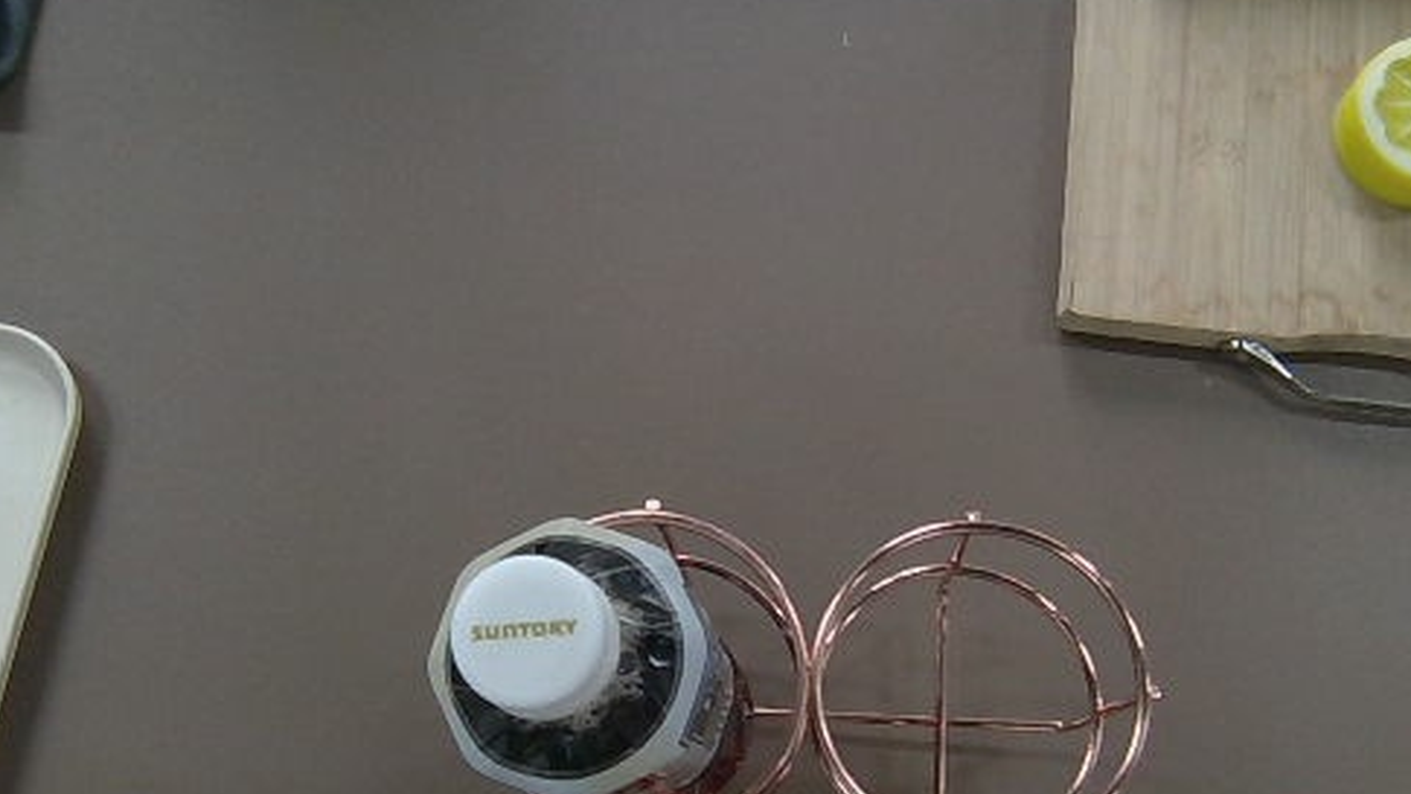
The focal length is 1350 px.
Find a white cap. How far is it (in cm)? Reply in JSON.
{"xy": [533, 635], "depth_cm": 30.8}
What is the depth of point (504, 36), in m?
0.529
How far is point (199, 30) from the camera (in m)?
0.527
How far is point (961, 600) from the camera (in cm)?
48.6
